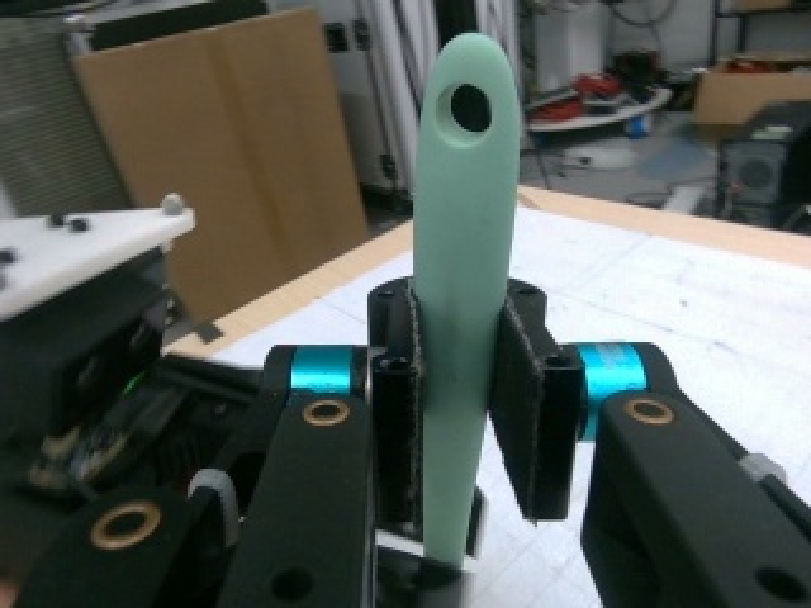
Looking through the camera, the mint-green handle at <465, 305> is about 97 millimetres away.
A gripper closing on the mint-green handle at <465, 305> needs an opening of about 16 millimetres.
